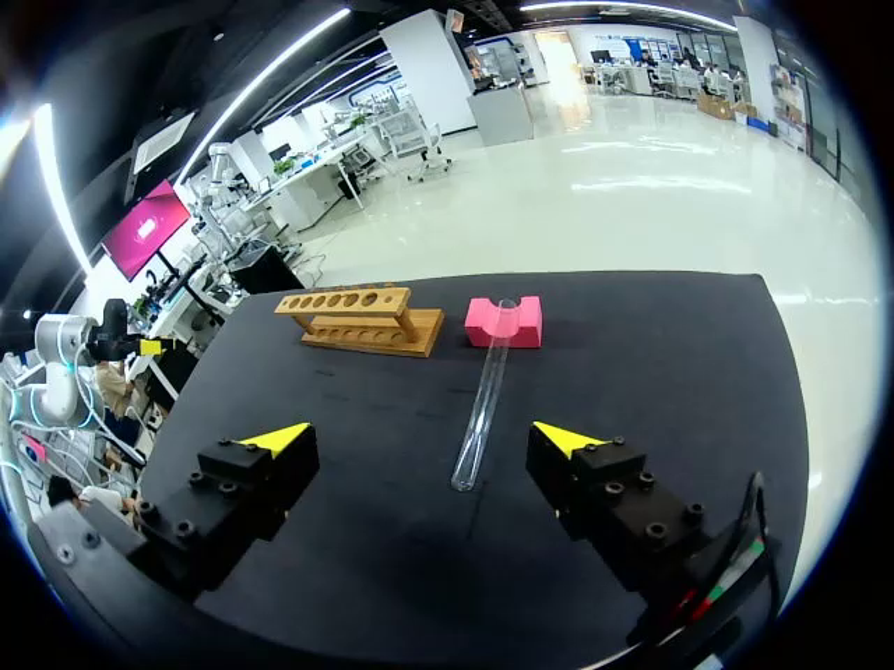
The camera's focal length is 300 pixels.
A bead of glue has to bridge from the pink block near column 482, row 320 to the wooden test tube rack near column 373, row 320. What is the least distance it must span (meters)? 0.050m
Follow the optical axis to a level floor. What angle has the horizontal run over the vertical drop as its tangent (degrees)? 44°
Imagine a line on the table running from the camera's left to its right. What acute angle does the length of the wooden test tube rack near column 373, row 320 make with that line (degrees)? 15°
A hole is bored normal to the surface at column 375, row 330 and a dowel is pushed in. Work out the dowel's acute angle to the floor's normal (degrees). 9°
